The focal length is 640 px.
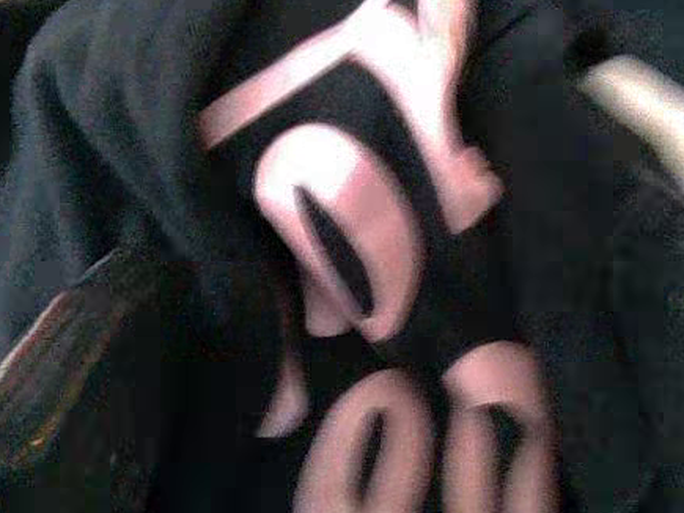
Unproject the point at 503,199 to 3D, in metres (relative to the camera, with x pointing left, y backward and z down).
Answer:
(-0.025, -0.098, -0.009)

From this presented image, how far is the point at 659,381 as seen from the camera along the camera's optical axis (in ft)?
0.271

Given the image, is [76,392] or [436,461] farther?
[436,461]

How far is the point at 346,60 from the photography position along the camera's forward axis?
0.098 metres

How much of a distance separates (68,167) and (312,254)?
0.139 feet

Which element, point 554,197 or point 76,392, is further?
point 554,197

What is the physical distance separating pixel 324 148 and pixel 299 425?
0.041 metres

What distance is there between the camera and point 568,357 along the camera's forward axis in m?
0.092

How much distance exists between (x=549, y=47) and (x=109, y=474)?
91mm

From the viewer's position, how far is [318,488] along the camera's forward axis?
0.093 metres

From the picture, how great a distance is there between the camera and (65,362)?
0.064m

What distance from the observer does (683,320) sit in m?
0.072

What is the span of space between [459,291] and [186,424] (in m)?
0.044

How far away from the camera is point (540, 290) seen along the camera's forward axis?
0.096 m

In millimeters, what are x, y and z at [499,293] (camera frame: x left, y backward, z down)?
(-24, -97, 6)

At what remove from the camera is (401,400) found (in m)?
0.096

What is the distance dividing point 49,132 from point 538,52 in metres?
0.082

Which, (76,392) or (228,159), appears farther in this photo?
(228,159)

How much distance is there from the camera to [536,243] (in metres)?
0.097

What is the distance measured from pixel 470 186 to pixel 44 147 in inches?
2.70

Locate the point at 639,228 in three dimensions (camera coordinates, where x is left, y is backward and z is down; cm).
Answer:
(-4.2, -9.0, -0.4)
